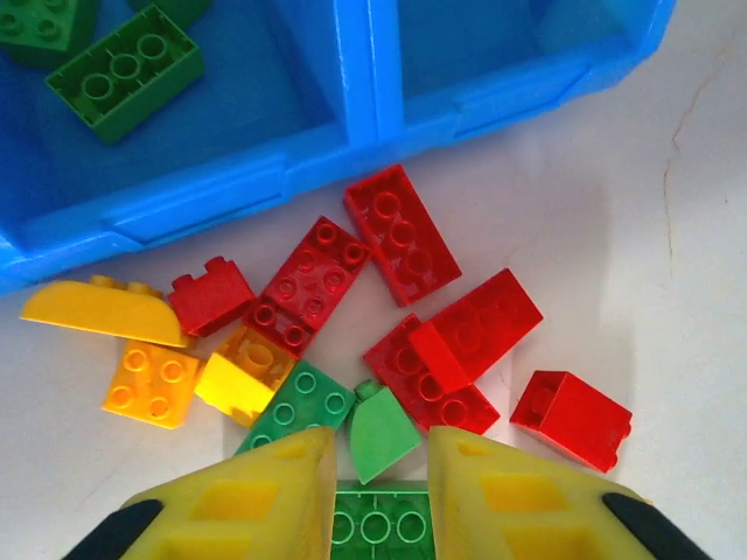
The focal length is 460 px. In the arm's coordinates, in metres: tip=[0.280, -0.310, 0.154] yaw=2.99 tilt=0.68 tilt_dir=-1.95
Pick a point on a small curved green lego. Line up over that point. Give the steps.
Small curved green lego: pixel (383, 435)
Spot straight below the gripper: (336, 413)
Offset right in the image ≈ 0.020 m
Offset up in the image ≈ -0.009 m
Image right, in the arm's axes = (cos(yaw), sin(yaw)) = (cos(2.99), sin(2.99)) = (-0.989, 0.151)
Image up, in the arm's axes = (-sin(yaw), cos(yaw)) = (-0.151, -0.989)
Move = offset right × image right + offset up × image up = 0.020 × (-0.989, 0.151) + (-0.009) × (-0.151, -0.989) = (-0.018, 0.012) m
Target = tip + move = (0.280, -0.310) + (-0.018, 0.012) = (0.262, -0.298) m
Distance to move = √((-0.018)² + 0.012²) = 0.022 m
Lined up already (within 0.02 m)? 0.022 ≥ 0.02, so no
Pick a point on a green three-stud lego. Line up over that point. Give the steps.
Green three-stud lego: pixel (374, 525)
Spot straight below the gripper: (336, 413)
Offset right in the image ≈ 0.016 m
Offset up in the image ≈ -0.048 m
Image right, in the arm's axes = (cos(yaw), sin(yaw)) = (cos(2.99), sin(2.99)) = (-0.989, 0.151)
Image up, in the arm's axes = (-sin(yaw), cos(yaw)) = (-0.151, -0.989)
Move = offset right × image right + offset up × image up = 0.016 × (-0.989, 0.151) + (-0.048) × (-0.151, -0.989) = (-0.009, 0.050) m
Target = tip + move = (0.280, -0.310) + (-0.009, 0.050) = (0.271, -0.260) m
Distance to move = √((-0.009)² + 0.050²) = 0.051 m
Lined up already (within 0.02 m)? 0.051 ≥ 0.02, so no
